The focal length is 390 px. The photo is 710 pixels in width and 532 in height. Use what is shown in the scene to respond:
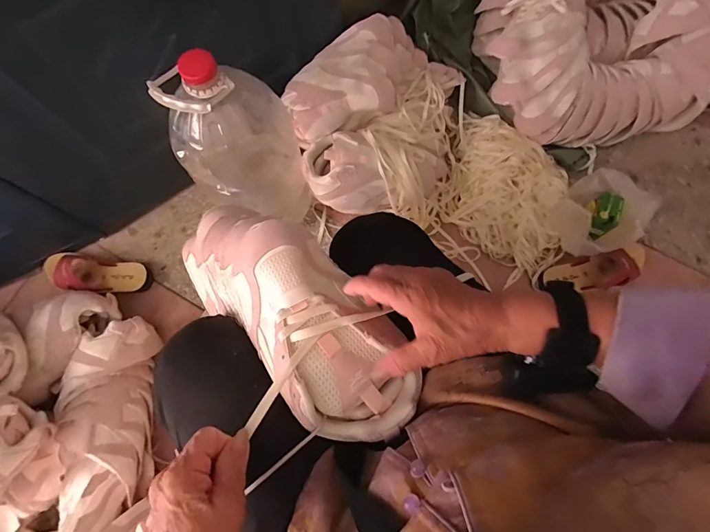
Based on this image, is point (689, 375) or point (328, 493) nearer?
point (689, 375)

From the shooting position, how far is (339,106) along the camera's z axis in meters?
0.747

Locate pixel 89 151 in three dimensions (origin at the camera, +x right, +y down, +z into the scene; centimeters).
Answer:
(-45.3, -19.6, 66.9)

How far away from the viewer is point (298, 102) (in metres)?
0.754

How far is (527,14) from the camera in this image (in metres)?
0.749

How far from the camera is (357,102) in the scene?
75.3cm

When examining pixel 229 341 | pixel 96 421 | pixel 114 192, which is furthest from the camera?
pixel 114 192

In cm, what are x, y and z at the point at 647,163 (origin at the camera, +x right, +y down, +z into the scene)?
(71.7, -25.2, 95.9)

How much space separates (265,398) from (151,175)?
616mm

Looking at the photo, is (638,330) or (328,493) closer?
(638,330)

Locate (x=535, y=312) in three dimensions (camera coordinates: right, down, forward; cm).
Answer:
(13.8, 3.5, 29.9)

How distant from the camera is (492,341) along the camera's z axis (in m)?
0.309

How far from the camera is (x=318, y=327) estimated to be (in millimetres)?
361

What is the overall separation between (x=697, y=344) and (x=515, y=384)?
13.3 cm

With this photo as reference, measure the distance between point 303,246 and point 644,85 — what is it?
2.861 ft

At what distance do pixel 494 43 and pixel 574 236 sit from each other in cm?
41.8

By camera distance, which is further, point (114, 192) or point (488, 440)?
point (114, 192)

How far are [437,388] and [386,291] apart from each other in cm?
12.2

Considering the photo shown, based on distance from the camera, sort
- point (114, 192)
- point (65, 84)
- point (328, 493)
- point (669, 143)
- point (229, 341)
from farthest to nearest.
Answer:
1. point (669, 143)
2. point (114, 192)
3. point (65, 84)
4. point (229, 341)
5. point (328, 493)

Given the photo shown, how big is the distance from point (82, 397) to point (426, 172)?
76.6 cm

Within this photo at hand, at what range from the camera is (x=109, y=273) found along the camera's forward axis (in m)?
0.842

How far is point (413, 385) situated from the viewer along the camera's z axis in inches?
15.14

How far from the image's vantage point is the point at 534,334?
29.7 centimetres
